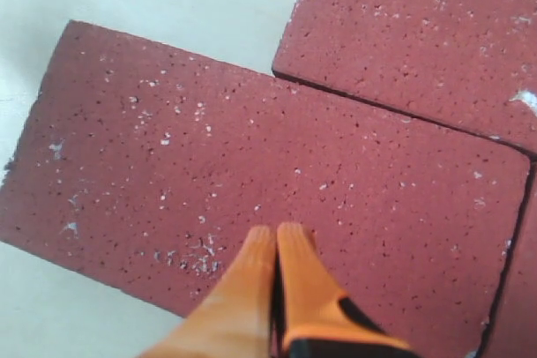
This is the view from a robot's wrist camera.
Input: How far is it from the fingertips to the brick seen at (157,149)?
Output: I estimate 112 millimetres.
